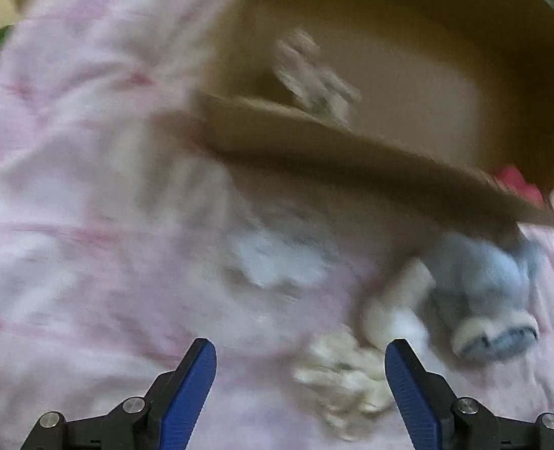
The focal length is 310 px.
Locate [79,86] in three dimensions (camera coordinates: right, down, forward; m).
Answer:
(-0.147, -0.107, 0.182)

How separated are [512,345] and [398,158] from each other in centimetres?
13.5

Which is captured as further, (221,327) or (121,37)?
(121,37)

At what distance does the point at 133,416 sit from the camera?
0.065m

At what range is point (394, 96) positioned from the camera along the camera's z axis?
0.210 m

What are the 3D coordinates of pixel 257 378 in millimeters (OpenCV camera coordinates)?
(-11, 79, 147)

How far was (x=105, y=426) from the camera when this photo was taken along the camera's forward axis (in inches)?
2.33

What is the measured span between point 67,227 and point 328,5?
9.55 inches

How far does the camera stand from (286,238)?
16.6cm

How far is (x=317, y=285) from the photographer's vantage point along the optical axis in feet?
0.523

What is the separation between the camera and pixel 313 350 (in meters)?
0.144

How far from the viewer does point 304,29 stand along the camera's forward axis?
0.202 m

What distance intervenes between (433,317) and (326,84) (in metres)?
0.165

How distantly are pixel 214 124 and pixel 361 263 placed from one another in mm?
115

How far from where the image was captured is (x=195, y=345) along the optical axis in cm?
10.6

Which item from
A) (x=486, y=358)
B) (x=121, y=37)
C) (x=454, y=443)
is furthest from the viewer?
(x=121, y=37)

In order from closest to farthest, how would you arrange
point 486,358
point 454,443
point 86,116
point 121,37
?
point 454,443 < point 486,358 < point 86,116 < point 121,37

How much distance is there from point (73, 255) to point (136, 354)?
0.216ft

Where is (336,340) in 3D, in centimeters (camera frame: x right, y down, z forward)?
(3.0, 5.8, 14.7)

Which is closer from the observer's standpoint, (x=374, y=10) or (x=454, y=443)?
(x=454, y=443)

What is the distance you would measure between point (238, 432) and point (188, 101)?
0.636 feet

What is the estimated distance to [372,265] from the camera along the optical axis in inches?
7.15

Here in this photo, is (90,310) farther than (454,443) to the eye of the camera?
Yes
